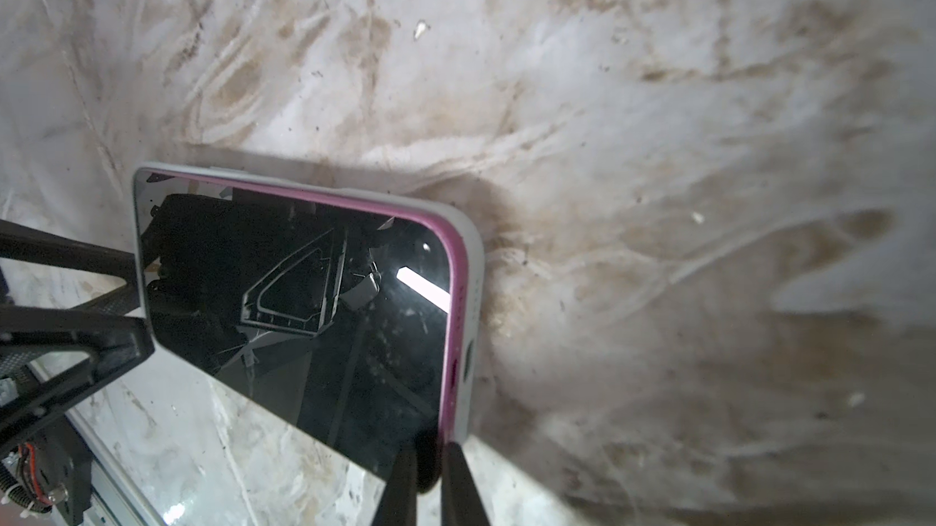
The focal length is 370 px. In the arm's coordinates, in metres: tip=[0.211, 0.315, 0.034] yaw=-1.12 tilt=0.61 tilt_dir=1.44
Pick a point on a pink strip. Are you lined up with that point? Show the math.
Pink strip: at (454, 274)
Spot straight below the gripper: (458, 426)
Offset right in the picture ≈ 0.006 m
Offset up in the picture ≈ 0.046 m
Picture right, in the arm's axes = (cos(yaw), sin(yaw)) = (cos(-1.12), sin(-1.12)) = (0.436, -0.900)
Picture up, in the arm's axes = (-sin(yaw), cos(yaw)) = (0.900, 0.436)
Move = offset right × picture right + offset up × picture up = 0.006 × (0.436, -0.900) + 0.046 × (0.900, 0.436) = (0.044, 0.015) m
Goal = tip + move = (0.211, 0.315) + (0.044, 0.015) = (0.255, 0.330) m
Distance to move = √(0.044² + 0.015²) = 0.046 m
Lined up (within 0.02 m)? 0.046 ≥ 0.02, so no
